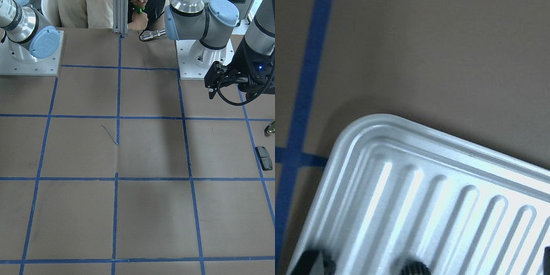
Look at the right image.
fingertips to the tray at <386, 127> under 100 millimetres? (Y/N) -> Y
